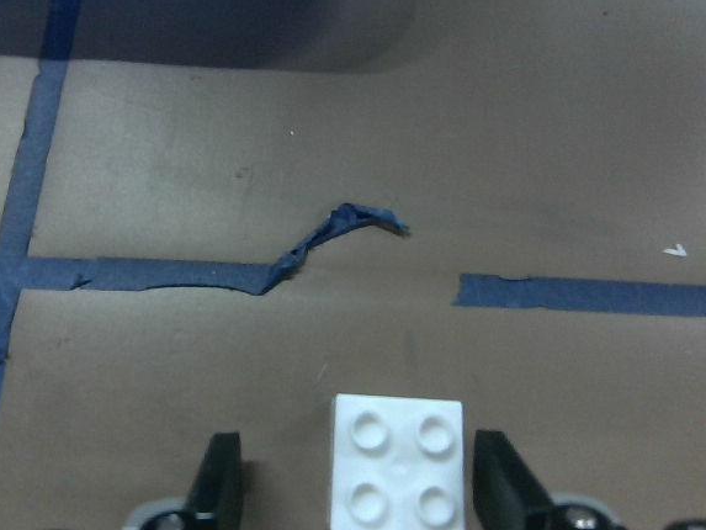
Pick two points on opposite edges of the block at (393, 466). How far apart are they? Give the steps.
True size ≈ 3.2 cm
Edge pixels: (333, 465), (462, 469)
Apparent size = √((462 - 333)² + (469 - 465)²) = 129 px
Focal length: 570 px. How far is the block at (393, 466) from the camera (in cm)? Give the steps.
Distance from the camera = focal length × true size / apparent size = 570 × 3.2 / 129 = 14.1 cm
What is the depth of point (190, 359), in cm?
16.5
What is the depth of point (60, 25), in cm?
19.9
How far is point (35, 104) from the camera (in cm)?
18.9
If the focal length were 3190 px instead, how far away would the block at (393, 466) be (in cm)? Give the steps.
Distance from the camera = focal length × true size / apparent size = 3190 × 3.2 / 129 = 79.1 cm
